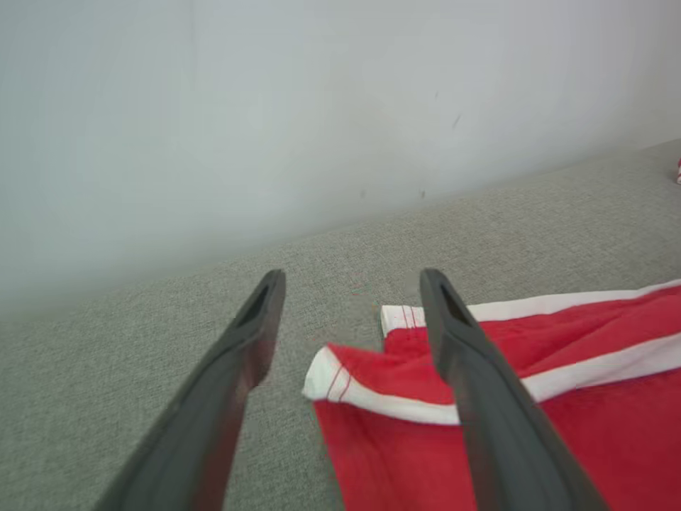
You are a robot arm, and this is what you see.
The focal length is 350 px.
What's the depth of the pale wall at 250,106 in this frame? 27.6 cm.
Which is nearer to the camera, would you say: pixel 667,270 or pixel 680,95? Pixel 667,270.
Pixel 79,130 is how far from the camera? 24.1 cm.
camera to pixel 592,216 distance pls 29.1 cm.
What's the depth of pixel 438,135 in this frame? 36.7 cm.
